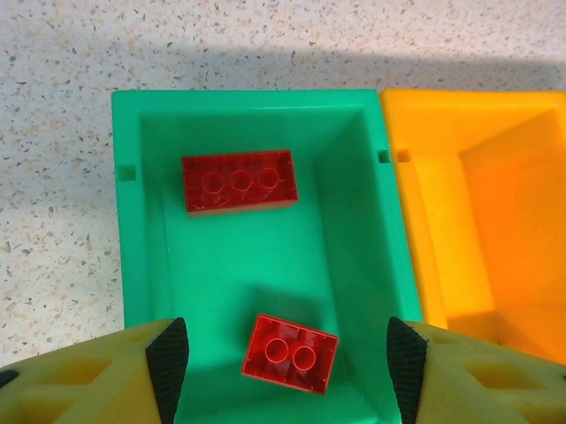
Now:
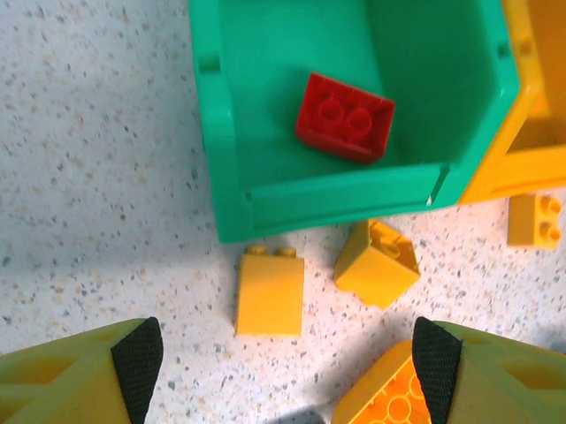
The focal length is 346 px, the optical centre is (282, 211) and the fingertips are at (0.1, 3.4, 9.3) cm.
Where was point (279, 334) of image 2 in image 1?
out of view
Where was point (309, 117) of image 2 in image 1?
[256, 357]
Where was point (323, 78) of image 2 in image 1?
[270, 319]
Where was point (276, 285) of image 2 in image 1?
out of view
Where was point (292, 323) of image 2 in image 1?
out of view
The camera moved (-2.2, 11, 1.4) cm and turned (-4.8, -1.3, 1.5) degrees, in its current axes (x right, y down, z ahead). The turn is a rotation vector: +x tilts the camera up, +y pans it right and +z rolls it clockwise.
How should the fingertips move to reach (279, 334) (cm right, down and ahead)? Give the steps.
Same point in image 1: out of view, so can't triangulate
Depth ≈ 16.5 cm
Right of the camera = (x − centre x) × depth / focal length = (279 − 282) × 16.5 / 346 = -0.1 cm
Down from the camera = (y − centre y) × depth / focal length = (334 − 211) × 16.5 / 346 = 5.9 cm
From the fingertips = (right, down, depth) − fingertips = (-0.1, 5.9, 16.5) − (0.1, 3.4, 9.3) = (-0.2, 2.5, 7.2) cm
Would the fingertips close on that exact spot? no
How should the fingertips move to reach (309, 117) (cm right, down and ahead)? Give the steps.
Same point in image 1: (256, 357)
Lens distortion: small
Corrected for the turn = (256, 357) rotated by (4.8, 1.3, -1.5) degrees = (268, 324)
Shift in y = 324 − 117 = 207 px
Pixels from centre = 324 − 211 = 113 px
Depth = (focal length × move down − pixels from centre × move ahead) / shift = (346 × 11 − 113 × 1.4) / 207 = (3806 − 158.2) / 207 = 3647.8 / 207 = 17.6 cm
Right of the camera = (x − centre x) × depth / focal length = (309 − 282) × 17.6 / 346 = 1.4 cm
Down from the camera = (y − centre y) × depth / focal length = (117 − 211) × 17.6 / 346 = -4.8 cm
From the fingertips = (right, down, depth) − fingertips = (1.4, -4.8, 17.6) − (0.1, 3.4, 9.3) = (1.3, -8.2, 8.3) cm
Would the fingertips close on that exact spot? no
